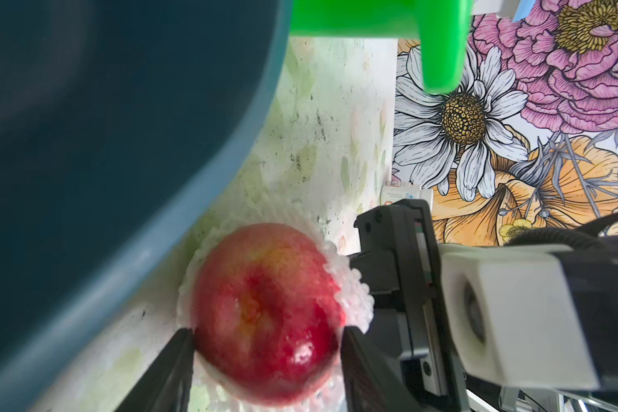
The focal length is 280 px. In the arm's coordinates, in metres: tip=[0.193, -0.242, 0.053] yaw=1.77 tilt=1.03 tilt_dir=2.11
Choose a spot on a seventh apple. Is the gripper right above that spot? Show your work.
Seventh apple: pixel (265, 304)
Going straight down, the gripper lands at: (271, 345)
Gap right in the image: about 0.000 m
Gap up in the image: about 0.012 m
Image right, in the arm's axes = (cos(yaw), sin(yaw)) = (cos(1.77), sin(1.77)) = (-0.198, 0.980)
Image up, in the arm's axes = (-sin(yaw), cos(yaw)) = (-0.980, -0.198)
Move = gap right * image right + gap up * image up = 0.000 * (-0.198, 0.980) + 0.012 * (-0.980, -0.198) = (-0.012, -0.002) m
New position = tip + move = (0.193, -0.242) + (-0.012, -0.002) = (0.181, -0.244) m
Length of the move = sqrt((-0.012)^2 + (-0.002)^2) = 0.012 m
Lined up (within 0.02 m)? 0.012 < 0.02, so yes
